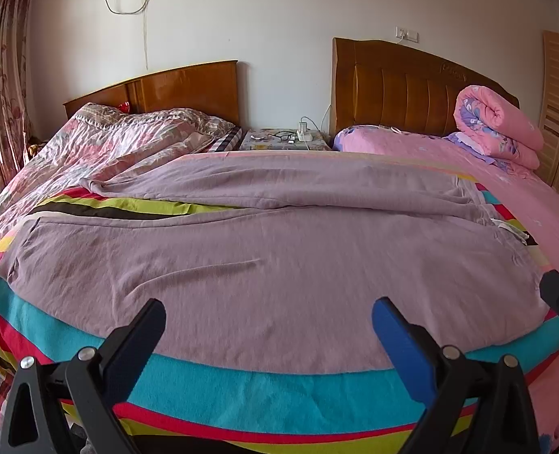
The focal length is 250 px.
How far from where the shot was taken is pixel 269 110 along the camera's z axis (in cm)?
155.0

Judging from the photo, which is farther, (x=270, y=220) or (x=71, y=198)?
(x=71, y=198)

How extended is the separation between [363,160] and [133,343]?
0.553m

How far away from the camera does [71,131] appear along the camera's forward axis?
1.144 m

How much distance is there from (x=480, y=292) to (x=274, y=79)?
1606 millimetres

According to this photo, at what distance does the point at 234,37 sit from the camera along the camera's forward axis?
48.85 inches

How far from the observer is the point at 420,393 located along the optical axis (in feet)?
0.192

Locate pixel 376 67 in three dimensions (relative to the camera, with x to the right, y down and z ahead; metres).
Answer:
(0.612, -0.990, 1.231)

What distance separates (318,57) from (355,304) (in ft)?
5.272

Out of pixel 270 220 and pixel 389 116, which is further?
pixel 389 116

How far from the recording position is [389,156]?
598 millimetres

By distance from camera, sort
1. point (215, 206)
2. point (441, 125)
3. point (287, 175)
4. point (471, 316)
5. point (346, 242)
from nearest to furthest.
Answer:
1. point (471, 316)
2. point (346, 242)
3. point (215, 206)
4. point (287, 175)
5. point (441, 125)

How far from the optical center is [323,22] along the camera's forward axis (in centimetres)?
118.0

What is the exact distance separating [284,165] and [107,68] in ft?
6.004

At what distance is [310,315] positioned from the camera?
233 millimetres

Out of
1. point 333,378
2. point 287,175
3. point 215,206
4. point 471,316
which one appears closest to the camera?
point 333,378

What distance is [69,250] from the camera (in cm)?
27.4

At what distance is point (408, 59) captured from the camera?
1.198 m

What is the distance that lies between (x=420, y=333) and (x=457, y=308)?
215 mm

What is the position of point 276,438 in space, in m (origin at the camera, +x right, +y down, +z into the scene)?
(0.000, 0.160, 0.139)

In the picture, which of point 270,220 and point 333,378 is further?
point 270,220

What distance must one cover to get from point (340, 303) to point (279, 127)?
1.571 m

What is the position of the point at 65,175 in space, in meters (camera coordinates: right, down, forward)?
(-1.141, -0.283, 0.949)
